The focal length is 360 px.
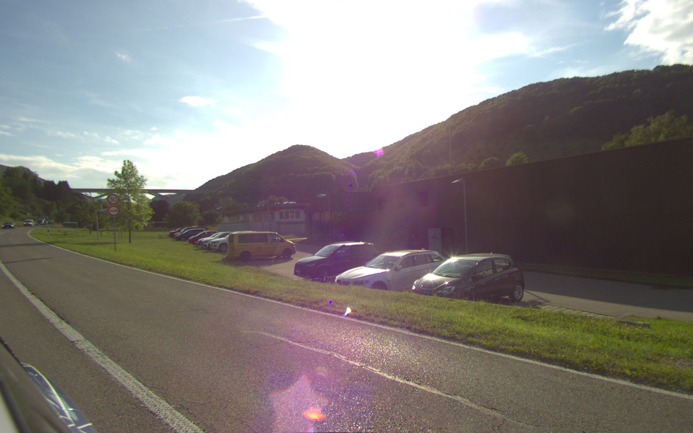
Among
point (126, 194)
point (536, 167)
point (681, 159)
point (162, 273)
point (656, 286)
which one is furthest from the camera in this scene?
point (126, 194)

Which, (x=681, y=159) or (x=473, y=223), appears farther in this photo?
(x=473, y=223)

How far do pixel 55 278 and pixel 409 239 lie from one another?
2376cm

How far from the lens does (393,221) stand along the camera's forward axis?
31.0 meters

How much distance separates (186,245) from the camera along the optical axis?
4258cm

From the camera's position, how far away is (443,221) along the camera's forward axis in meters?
26.1

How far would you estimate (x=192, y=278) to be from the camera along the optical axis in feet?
31.9

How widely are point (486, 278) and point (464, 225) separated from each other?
15.2 metres

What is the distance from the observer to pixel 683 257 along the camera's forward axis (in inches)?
593

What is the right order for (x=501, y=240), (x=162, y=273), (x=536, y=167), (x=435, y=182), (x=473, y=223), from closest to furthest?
(x=162, y=273)
(x=536, y=167)
(x=501, y=240)
(x=473, y=223)
(x=435, y=182)

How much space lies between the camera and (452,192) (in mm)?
25370

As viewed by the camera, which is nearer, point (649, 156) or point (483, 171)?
point (649, 156)

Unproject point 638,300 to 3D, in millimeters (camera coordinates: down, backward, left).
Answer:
(2552, -11085, -9153)

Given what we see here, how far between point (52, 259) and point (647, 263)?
85.5ft

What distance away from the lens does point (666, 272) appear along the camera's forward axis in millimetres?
15556

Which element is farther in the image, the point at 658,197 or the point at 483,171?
the point at 483,171

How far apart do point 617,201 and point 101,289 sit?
67.4 feet

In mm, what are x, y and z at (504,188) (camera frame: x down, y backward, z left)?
(-1583, -21890, -9894)

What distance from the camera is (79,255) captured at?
1783 centimetres

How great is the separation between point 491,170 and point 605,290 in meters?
11.2

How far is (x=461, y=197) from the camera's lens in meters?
24.7

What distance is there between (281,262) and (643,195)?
65.4ft

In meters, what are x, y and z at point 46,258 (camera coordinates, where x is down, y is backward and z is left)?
(1.85, -15.72, 12.88)
